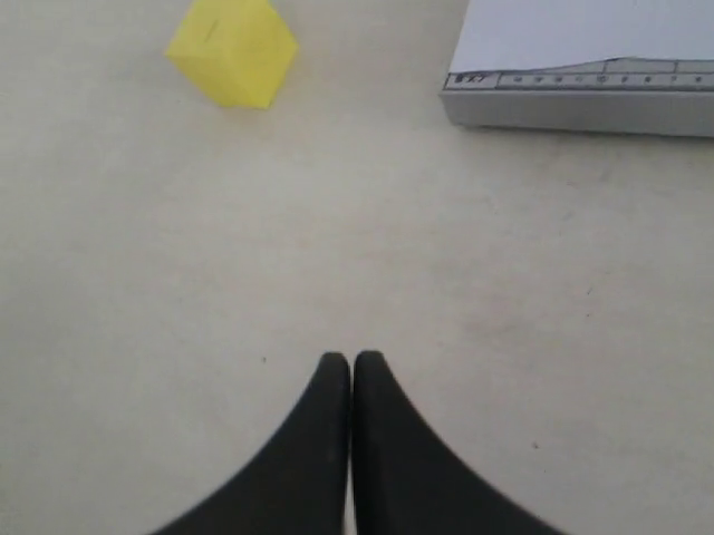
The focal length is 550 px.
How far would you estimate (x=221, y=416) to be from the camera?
0.328 metres

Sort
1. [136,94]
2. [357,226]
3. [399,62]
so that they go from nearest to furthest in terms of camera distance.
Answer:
[357,226] → [399,62] → [136,94]

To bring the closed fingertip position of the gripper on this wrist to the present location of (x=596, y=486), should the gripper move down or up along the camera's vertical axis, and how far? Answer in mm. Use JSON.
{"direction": "down", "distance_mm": 70}

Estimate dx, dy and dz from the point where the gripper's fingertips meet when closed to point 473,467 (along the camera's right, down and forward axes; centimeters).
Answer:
(5.6, 7.2, 13.6)

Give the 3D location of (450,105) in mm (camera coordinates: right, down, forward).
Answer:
(57, -75, 317)

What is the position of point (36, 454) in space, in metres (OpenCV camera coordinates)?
(-0.214, 0.148, 0.379)

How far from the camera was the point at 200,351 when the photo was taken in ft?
1.164

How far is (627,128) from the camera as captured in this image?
0.922ft

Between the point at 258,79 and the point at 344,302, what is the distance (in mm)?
190

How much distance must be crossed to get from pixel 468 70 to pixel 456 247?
3.85 inches

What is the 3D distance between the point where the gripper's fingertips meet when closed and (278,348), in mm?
217

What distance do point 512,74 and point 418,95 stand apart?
0.084m

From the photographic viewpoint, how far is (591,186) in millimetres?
287

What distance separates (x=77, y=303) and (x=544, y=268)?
0.344 m

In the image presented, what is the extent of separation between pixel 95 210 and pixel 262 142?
0.548 feet

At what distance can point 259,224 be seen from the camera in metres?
0.379

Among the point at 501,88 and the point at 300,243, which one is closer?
the point at 501,88

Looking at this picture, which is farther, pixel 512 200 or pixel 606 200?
pixel 512 200

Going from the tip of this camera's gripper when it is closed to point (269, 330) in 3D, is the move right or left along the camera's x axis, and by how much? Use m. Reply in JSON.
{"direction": "left", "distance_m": 0.050}

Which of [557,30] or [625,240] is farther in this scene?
[557,30]

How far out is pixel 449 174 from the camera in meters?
0.328

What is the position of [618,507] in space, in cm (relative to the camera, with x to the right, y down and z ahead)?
(10.9, 11.1, 22.7)

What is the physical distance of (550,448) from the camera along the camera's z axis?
24.6 cm

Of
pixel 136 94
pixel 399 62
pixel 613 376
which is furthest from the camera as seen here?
pixel 136 94

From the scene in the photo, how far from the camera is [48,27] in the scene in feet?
2.183

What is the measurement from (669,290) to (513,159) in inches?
4.14

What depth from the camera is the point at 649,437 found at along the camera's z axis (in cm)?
23.2
